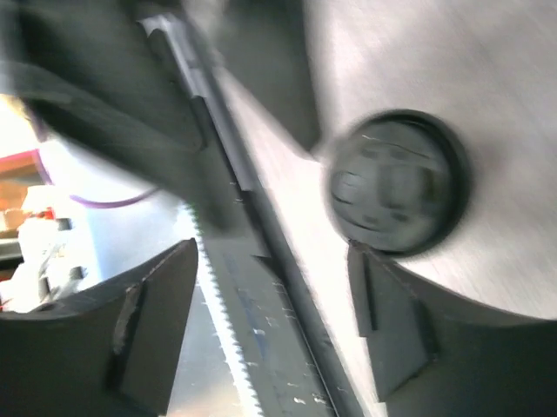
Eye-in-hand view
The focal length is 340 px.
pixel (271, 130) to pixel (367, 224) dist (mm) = 207
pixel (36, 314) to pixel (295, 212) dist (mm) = 303
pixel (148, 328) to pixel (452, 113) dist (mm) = 255
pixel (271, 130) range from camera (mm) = 371
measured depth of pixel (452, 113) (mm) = 255
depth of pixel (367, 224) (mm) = 197
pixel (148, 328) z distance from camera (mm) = 95
